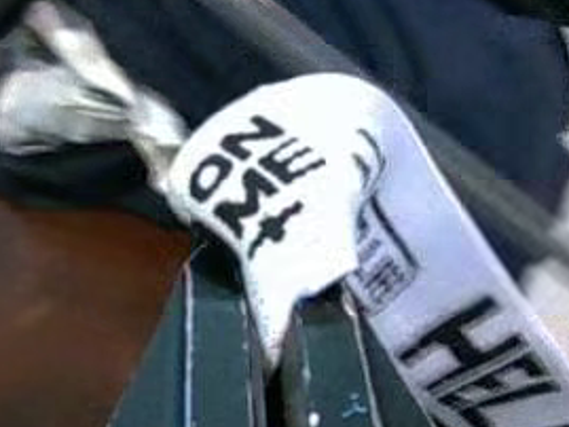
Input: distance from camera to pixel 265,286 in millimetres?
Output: 86 mm
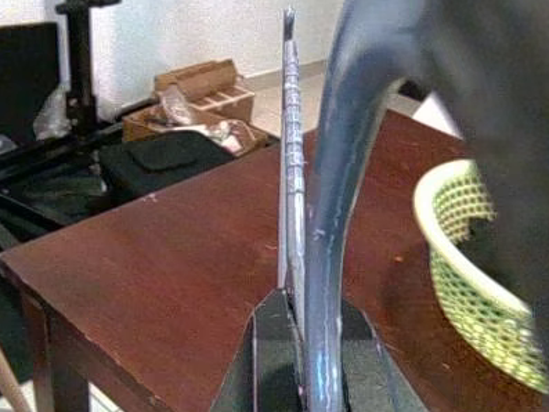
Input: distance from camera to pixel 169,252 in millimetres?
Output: 502 mm
